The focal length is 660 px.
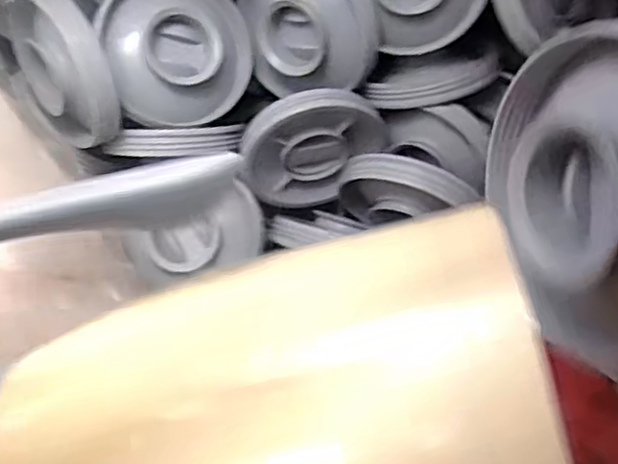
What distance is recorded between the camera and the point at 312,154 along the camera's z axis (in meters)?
0.610

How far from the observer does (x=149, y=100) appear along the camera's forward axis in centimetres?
58.0

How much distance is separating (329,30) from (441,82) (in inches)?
4.34

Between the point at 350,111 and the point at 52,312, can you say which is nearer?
the point at 52,312

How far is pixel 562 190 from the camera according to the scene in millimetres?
289

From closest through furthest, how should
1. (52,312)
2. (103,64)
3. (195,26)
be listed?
(52,312), (103,64), (195,26)

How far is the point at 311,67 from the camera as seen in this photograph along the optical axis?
0.575 meters

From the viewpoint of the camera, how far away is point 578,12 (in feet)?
1.854

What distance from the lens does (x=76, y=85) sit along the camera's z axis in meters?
0.527

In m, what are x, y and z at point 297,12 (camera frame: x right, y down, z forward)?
(-0.010, -0.195, 0.577)

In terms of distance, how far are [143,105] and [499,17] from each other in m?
0.315

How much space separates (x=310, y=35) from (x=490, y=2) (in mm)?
157

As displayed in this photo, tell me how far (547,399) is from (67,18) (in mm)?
445

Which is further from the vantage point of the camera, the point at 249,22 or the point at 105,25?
the point at 249,22

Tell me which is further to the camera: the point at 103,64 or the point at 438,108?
the point at 438,108

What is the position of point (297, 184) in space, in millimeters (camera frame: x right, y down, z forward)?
(-11, -45, 628)

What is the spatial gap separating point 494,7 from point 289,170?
9.04 inches

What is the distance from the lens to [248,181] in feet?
2.009

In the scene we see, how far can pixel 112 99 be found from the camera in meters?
0.532

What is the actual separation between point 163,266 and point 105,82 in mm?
171

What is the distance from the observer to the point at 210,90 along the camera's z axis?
598 mm

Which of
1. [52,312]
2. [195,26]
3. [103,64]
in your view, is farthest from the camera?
[195,26]

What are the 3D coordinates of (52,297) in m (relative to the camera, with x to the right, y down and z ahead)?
(-0.170, 0.043, 0.437)
